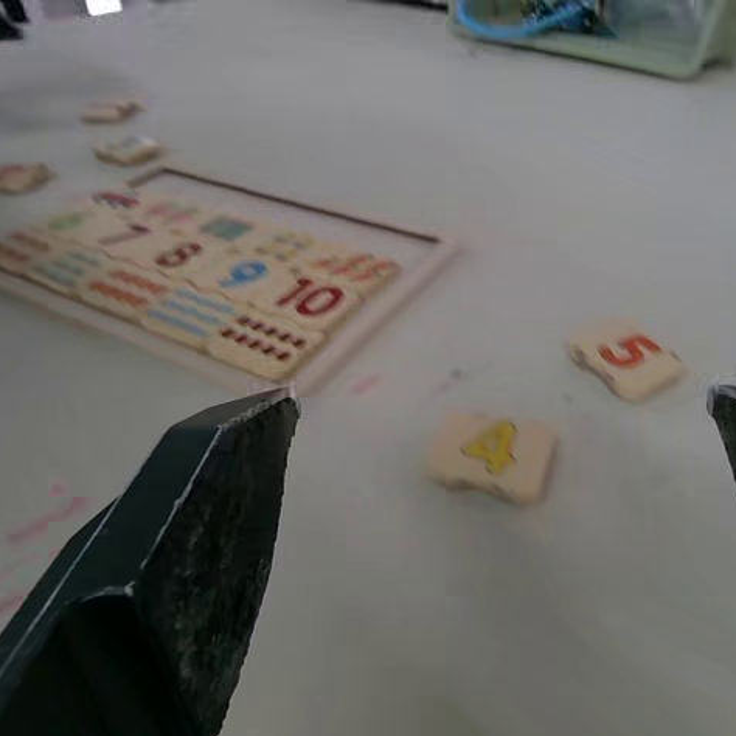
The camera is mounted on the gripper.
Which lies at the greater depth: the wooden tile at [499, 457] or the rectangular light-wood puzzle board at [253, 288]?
The rectangular light-wood puzzle board.

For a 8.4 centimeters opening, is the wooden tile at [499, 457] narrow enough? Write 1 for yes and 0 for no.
1

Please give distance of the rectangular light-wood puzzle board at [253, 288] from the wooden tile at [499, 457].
131 millimeters.

